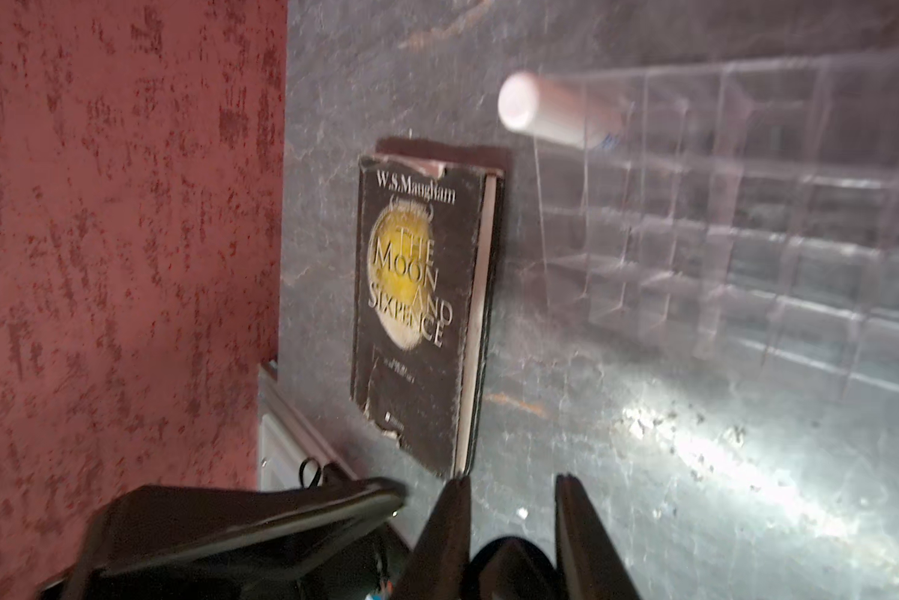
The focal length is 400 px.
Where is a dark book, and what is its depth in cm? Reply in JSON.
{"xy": [429, 205], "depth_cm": 28.9}
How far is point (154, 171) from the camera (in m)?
0.44
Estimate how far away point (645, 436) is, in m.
0.22
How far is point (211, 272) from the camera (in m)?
0.51
